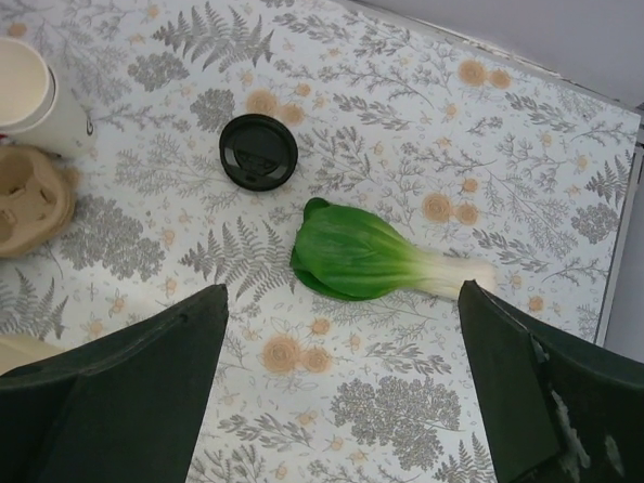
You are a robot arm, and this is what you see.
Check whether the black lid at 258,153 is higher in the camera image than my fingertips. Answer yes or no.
Yes.

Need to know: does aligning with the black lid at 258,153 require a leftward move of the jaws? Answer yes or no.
yes

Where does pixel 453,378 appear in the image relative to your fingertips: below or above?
In the image, pixel 453,378 is below the fingertips.

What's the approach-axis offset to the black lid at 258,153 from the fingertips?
32.7cm.

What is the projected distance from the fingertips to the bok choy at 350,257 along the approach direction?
20.0cm along the approach axis.

